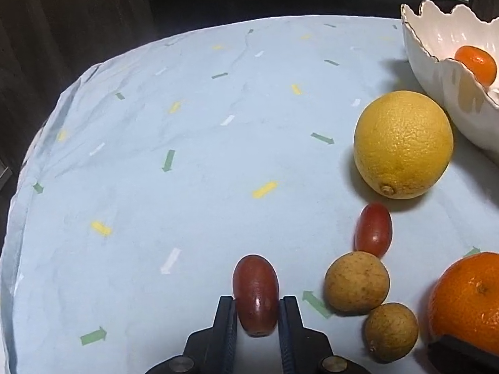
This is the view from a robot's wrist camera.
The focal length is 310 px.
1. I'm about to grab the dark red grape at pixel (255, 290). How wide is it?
1.8 cm.
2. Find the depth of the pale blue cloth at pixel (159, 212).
16.1 cm.
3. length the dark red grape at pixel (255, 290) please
3.4 cm.
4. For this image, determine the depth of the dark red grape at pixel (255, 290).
11.8 cm.
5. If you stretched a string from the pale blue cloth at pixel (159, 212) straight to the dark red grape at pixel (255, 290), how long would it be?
7.4 cm.
